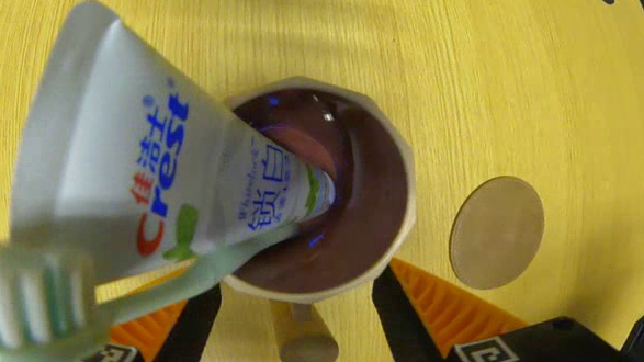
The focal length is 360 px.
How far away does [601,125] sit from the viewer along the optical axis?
0.938 ft

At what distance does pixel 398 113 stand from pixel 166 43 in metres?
0.168

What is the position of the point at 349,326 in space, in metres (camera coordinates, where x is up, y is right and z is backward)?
(-0.124, 0.021, -0.241)

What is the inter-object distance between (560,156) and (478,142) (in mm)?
102

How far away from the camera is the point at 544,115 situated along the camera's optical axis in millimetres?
263

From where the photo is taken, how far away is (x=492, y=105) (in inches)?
9.78

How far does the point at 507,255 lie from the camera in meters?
0.262

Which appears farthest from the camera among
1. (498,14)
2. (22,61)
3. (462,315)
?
(498,14)

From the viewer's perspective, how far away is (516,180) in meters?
0.258

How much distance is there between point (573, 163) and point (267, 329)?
310mm

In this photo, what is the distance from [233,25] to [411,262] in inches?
8.97

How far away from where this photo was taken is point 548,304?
0.933 feet

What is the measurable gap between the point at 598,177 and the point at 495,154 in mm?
160

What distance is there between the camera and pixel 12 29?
164 millimetres

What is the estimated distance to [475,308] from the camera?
3.93 inches

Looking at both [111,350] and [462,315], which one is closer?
[111,350]

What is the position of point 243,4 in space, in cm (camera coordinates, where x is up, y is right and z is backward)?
(13.5, -5.4, -20.7)

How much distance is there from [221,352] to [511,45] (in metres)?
0.362

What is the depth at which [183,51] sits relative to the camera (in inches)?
7.94

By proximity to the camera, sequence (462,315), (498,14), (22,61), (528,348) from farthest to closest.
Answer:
(498,14), (22,61), (462,315), (528,348)

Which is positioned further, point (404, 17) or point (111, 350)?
point (404, 17)

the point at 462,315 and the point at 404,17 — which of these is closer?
the point at 462,315

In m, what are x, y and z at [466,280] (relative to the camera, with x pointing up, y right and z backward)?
(-0.094, 0.115, -0.255)
